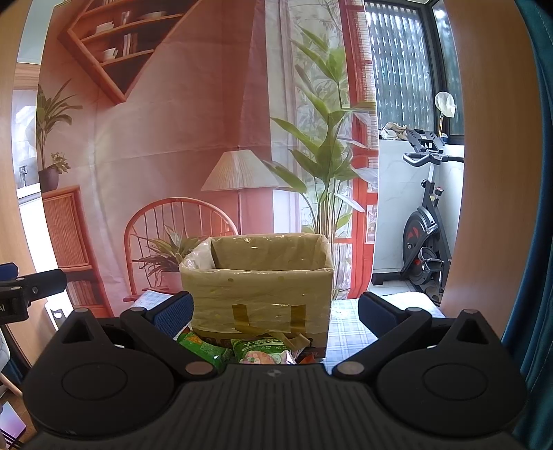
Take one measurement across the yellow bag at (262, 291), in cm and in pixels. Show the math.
Actual size ≈ 28.6 cm
Edges: (182, 284), (331, 297)
Apparent size = √((331 - 182)² + (297 - 284)²) = 150 px
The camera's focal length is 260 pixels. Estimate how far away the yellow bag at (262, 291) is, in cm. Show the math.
Distance = focal length · actual size / apparent size = 260 · 28.6 / 150 = 49.6 cm
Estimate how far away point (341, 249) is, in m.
0.900
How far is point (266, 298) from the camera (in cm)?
46.4
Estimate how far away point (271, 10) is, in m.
0.623
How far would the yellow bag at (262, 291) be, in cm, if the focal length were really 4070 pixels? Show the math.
Distance = focal length · actual size / apparent size = 4070 · 28.6 / 150 = 776.0 cm
